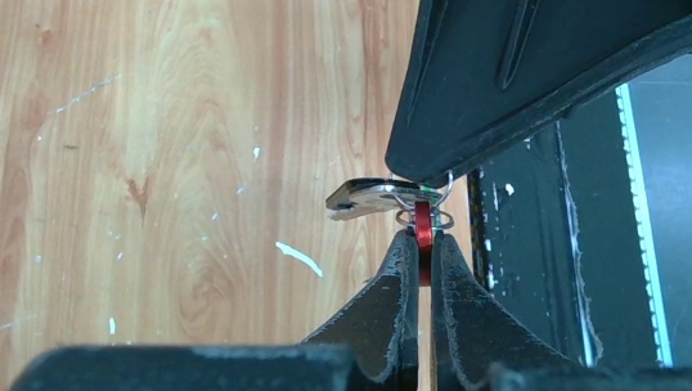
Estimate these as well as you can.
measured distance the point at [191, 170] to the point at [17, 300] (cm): 11.1
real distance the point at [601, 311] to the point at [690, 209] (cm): 11.3
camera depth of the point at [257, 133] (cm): 36.1
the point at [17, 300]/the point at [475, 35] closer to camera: point at [475, 35]
